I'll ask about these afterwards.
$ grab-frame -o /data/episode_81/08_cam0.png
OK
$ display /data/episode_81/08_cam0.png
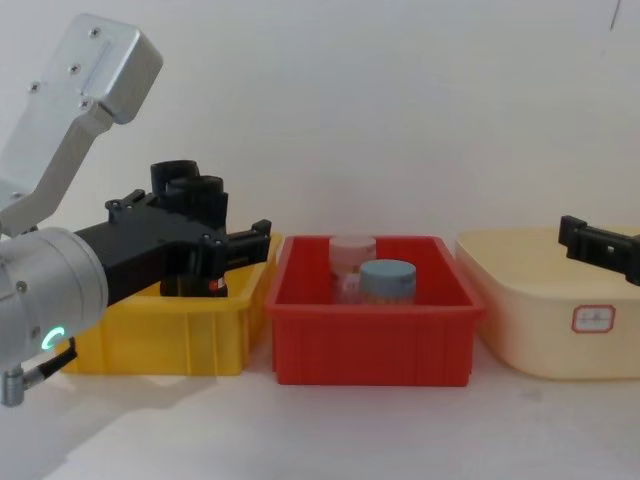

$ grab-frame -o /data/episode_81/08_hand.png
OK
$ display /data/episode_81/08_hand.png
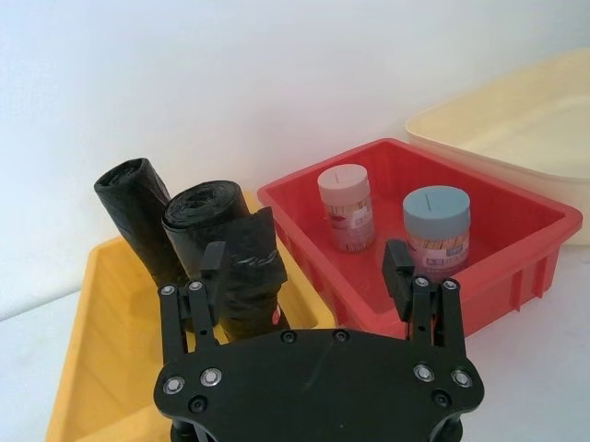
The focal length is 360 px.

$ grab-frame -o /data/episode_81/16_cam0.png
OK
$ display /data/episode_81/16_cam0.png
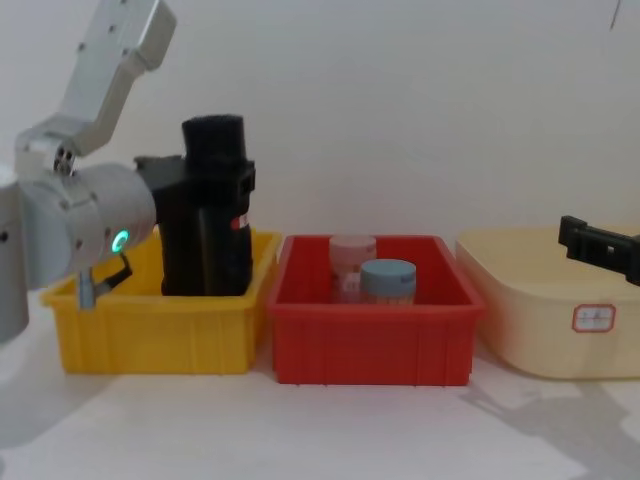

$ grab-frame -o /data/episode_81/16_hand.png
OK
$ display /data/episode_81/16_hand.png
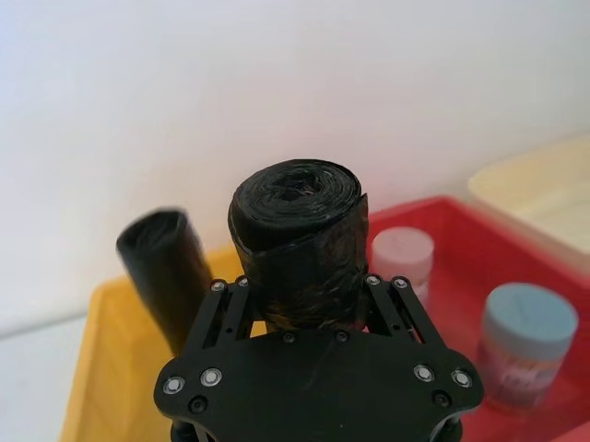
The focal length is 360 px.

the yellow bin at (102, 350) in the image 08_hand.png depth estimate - 31cm
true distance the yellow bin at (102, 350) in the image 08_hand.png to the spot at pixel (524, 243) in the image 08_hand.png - 35cm
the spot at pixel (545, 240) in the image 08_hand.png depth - 26cm
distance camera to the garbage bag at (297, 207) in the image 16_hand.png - 13cm
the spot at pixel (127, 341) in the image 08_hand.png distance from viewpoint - 36cm
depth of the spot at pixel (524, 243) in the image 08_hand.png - 27cm
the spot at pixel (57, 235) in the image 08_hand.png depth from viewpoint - 43cm
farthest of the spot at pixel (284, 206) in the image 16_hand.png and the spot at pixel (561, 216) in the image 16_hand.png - The spot at pixel (561, 216) in the image 16_hand.png
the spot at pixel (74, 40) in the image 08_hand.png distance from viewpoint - 33cm
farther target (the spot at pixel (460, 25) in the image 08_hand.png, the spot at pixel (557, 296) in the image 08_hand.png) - The spot at pixel (460, 25) in the image 08_hand.png
